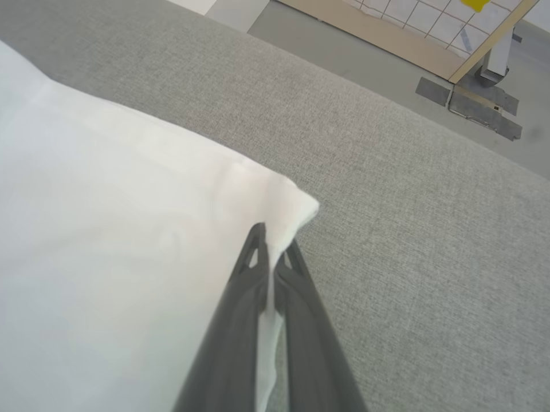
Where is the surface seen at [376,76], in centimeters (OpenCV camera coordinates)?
(22.3, -28.4, 63.2)

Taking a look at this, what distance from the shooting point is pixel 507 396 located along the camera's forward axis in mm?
142

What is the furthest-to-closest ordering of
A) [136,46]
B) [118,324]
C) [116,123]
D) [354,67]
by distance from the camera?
[354,67]
[136,46]
[116,123]
[118,324]

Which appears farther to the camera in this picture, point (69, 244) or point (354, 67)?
point (354, 67)

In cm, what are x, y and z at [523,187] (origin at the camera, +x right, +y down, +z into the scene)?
(16.4, -1.2, 19.2)

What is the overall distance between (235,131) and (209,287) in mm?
92

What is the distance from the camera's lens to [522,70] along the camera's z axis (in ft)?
2.190

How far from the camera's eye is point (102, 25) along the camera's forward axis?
19.0 cm

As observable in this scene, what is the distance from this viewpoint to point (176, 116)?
169mm

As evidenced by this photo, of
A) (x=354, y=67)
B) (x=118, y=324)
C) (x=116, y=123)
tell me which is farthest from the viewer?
(x=354, y=67)

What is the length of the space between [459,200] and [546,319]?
3.07 inches

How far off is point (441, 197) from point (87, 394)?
21.2 centimetres

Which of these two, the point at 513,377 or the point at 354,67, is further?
the point at 354,67

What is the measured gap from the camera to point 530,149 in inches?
24.13

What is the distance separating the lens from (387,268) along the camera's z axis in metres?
0.154

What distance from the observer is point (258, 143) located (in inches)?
6.70

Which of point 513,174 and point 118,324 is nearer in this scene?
point 118,324

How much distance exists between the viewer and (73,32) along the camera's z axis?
18.4 cm

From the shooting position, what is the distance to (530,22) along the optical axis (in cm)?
61.3

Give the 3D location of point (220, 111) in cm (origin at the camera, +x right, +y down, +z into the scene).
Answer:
(-3.4, -5.9, 17.5)

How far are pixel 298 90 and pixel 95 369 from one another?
0.637ft

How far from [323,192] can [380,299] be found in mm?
63

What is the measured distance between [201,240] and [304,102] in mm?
114
